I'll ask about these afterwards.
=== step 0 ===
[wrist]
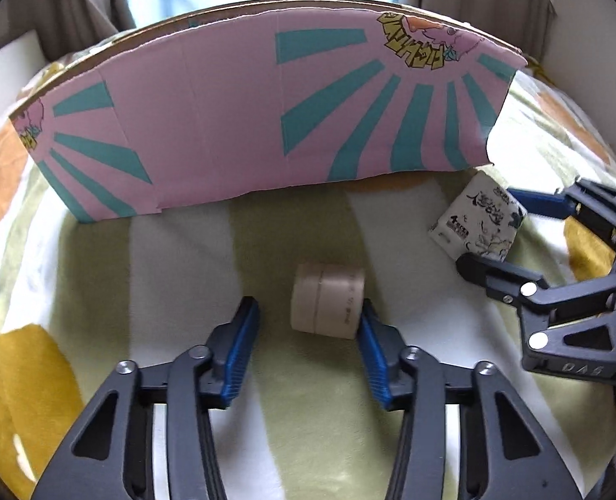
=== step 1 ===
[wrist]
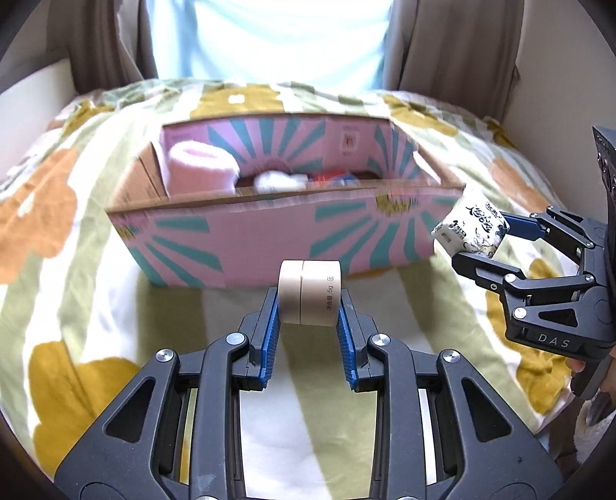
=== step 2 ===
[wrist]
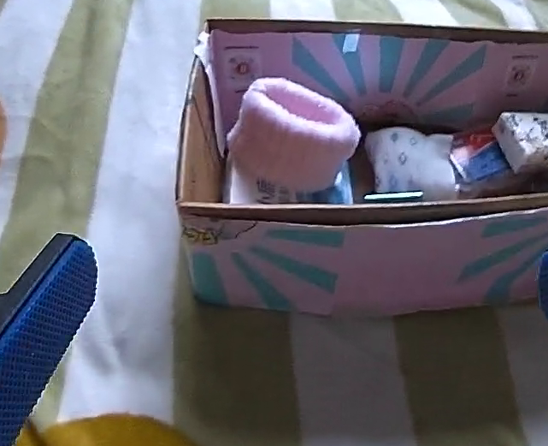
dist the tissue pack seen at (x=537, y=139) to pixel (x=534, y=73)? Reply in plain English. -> My estimate is 0.073 m.
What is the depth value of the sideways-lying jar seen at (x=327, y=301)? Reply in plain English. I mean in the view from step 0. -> Roughly 0.104 m from the viewpoint.
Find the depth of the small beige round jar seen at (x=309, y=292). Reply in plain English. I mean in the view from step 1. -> Maybe 0.102 m.
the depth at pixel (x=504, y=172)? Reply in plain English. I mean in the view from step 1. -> I'd say 0.476 m.
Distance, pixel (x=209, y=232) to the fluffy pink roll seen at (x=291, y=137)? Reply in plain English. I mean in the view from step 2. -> roughly 0.084 m
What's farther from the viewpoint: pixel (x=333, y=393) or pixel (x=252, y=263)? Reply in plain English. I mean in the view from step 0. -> Probably pixel (x=252, y=263).
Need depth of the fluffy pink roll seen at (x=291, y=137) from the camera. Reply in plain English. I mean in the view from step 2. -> The fluffy pink roll seen at (x=291, y=137) sits about 0.313 m away.
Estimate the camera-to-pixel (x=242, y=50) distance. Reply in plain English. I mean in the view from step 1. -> 0.766 m from the camera.
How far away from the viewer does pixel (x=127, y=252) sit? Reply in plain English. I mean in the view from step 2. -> About 0.354 m.
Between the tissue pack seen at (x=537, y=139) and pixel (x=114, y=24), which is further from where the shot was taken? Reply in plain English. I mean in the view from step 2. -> Pixel (x=114, y=24) is farther.
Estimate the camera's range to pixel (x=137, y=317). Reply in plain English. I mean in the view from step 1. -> Maybe 0.178 m.
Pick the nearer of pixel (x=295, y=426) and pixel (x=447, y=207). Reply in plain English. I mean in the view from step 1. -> Should be pixel (x=295, y=426).
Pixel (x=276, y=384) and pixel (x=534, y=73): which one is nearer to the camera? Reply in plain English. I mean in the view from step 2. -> Pixel (x=276, y=384), by the look of it.
